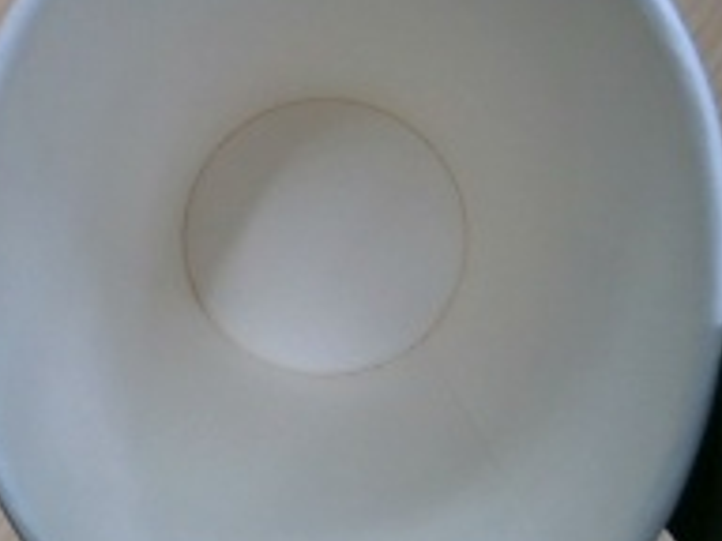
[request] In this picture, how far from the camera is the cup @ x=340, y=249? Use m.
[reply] 0.135
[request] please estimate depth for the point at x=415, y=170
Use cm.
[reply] 13.1
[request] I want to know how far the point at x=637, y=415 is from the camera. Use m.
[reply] 0.090
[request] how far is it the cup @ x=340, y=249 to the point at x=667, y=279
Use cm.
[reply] 5.7
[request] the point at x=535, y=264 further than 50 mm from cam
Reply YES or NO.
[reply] YES
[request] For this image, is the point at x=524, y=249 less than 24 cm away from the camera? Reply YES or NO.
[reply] YES
